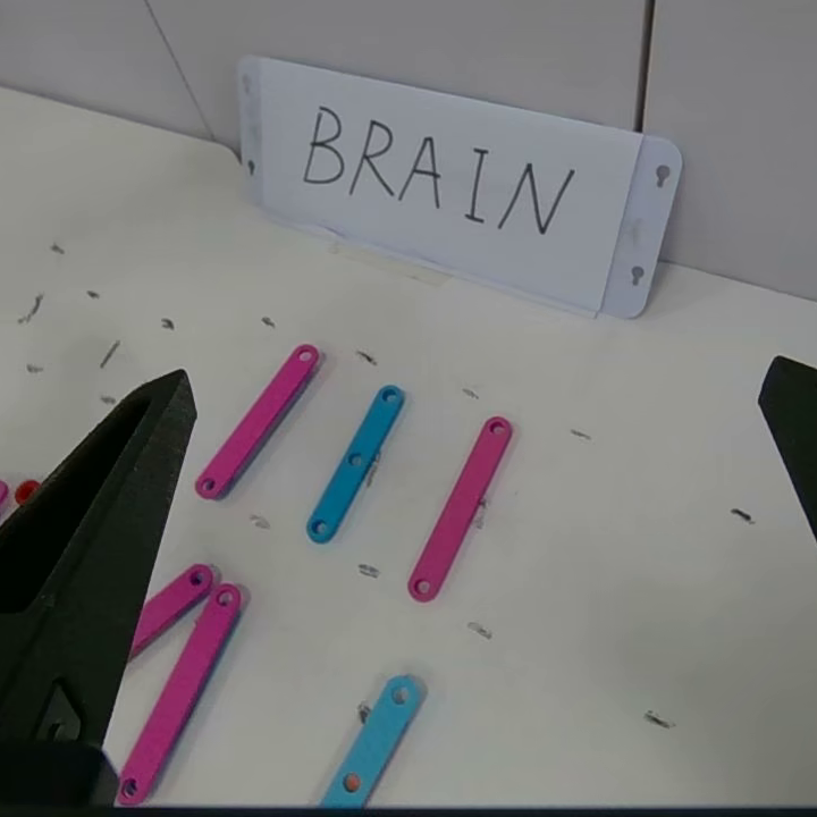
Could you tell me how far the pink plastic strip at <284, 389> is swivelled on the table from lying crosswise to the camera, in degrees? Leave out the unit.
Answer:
59
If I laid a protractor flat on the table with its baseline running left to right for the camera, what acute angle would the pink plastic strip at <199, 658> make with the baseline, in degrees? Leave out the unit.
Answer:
69
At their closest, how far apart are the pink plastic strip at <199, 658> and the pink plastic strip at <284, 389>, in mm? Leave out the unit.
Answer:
62
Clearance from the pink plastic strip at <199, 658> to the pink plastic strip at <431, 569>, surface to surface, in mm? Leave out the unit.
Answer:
102
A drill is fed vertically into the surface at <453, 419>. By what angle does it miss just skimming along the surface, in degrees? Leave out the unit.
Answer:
90
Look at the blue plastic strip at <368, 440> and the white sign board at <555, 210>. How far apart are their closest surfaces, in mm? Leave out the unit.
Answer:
104
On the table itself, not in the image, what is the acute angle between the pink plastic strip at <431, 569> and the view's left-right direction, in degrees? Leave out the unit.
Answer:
63
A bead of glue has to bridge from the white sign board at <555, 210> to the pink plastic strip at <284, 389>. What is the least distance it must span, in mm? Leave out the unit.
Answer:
99
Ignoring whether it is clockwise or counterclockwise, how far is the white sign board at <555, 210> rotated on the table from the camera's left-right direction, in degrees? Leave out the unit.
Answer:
29
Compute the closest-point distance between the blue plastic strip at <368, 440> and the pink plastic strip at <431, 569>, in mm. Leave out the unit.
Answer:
57
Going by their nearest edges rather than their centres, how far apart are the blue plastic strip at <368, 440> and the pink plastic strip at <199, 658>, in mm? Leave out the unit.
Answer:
54
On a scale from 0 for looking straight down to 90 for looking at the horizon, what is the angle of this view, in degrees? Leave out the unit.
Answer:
32
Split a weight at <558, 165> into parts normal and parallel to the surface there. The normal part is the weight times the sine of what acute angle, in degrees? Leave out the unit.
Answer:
29
